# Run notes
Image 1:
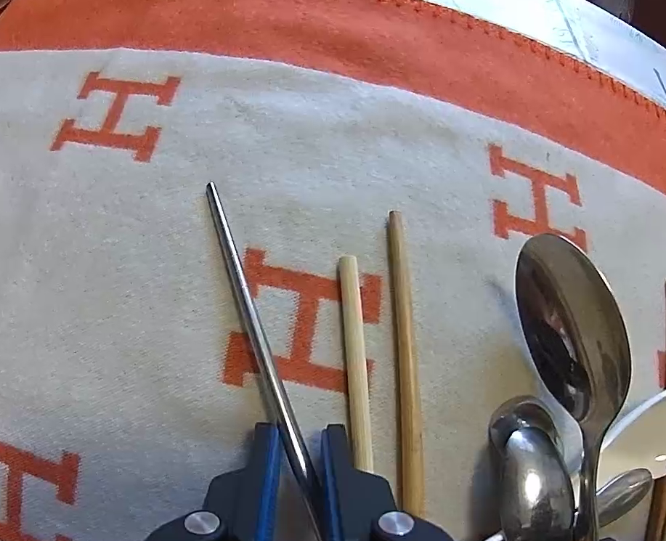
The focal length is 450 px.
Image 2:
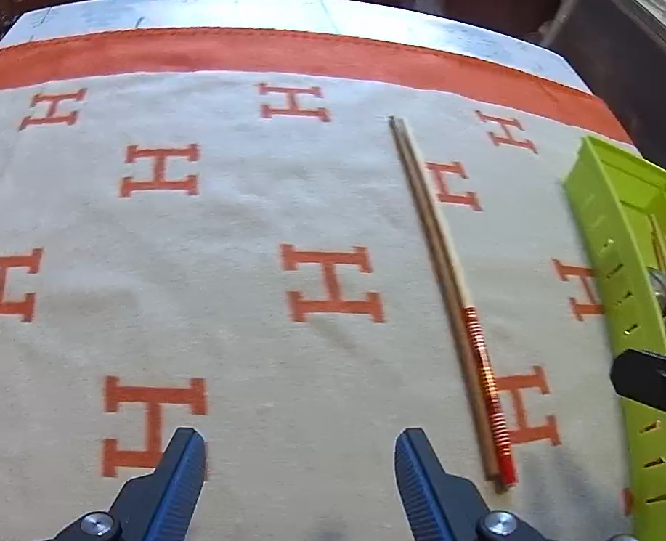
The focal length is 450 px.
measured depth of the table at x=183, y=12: 36.2 centimetres
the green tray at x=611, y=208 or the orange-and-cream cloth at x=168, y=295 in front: the orange-and-cream cloth
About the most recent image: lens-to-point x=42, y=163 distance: 23.0 centimetres
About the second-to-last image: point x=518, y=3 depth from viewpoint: 22.9 centimetres
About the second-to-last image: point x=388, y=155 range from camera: 16.1 centimetres
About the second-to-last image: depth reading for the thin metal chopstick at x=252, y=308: 13.3 centimetres
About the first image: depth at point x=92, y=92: 15.5 centimetres
